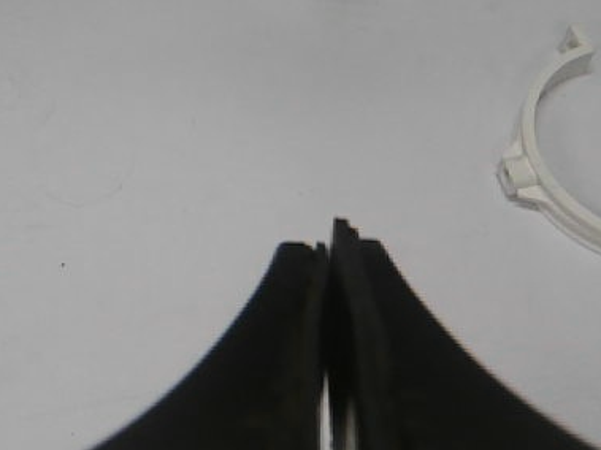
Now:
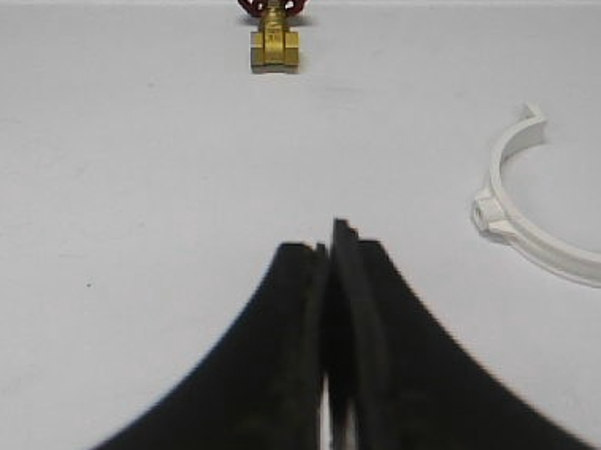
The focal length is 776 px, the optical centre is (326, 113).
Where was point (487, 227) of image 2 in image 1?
[515, 192]
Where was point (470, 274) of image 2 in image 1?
[492, 249]
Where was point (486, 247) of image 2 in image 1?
[513, 214]
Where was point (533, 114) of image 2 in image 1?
[578, 43]
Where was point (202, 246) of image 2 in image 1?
[189, 213]
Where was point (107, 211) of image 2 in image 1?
[80, 168]
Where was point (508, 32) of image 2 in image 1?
out of view
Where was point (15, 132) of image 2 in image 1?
out of view
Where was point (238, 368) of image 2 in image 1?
on the gripper
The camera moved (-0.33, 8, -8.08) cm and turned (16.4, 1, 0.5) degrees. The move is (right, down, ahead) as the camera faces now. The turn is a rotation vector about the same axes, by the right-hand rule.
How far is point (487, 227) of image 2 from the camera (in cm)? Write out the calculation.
Same point in image 1: (515, 192)
Lens distortion: small
With the camera's turn undone = (515, 192) rotated by (-16.4, -1, -0.5) degrees = (516, 427)
Disparity in y = 427 − 227 = 200 px
Pixels from centre = 427 − 113 = 314 px
Depth = (focal length × move down − pixels from centre × move ahead) ÷ disparity = (776 × 8 − 314 × (-8.08)) ÷ 200 = (6208 − (-2537.12)) ÷ 200 = 8745.12 ÷ 200 = 43.7 cm
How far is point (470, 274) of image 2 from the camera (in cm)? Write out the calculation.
Same point in image 1: (492, 249)
Lens distortion: small
With the camera's turn undone = (492, 249) rotated by (-16.4, -1, -0.5) degrees = (496, 495)
Disparity in y = 495 − 274 = 221 px
Pixels from centre = 495 − 113 = 382 px
Depth = (focal length × move down − pixels from centre × move ahead) ÷ disparity = (776 × 8 − 382 × (-8.08)) ÷ 221 = (6208 − (-3086.56)) ÷ 221 = 9294.56 ÷ 221 = 42.1 cm
